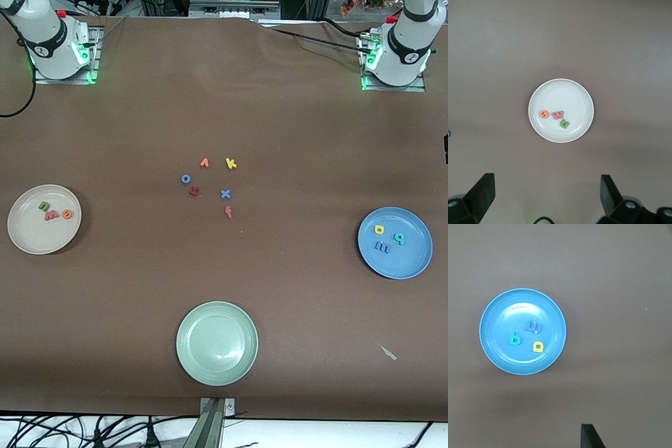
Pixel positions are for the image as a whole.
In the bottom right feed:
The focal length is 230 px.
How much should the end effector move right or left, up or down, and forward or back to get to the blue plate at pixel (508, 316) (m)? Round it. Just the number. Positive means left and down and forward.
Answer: [0.04, -0.09, 0.39]
